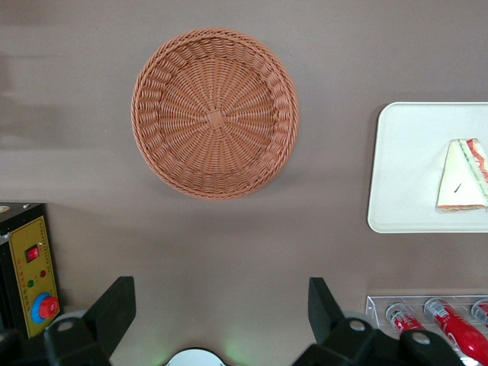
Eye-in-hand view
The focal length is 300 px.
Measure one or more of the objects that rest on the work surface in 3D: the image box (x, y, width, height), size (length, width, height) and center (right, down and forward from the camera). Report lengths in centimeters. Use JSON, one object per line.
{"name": "round wicker basket", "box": [131, 28, 168, 171], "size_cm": [28.3, 28.1, 6.0], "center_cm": [-5.2, -11.7, 54.4]}

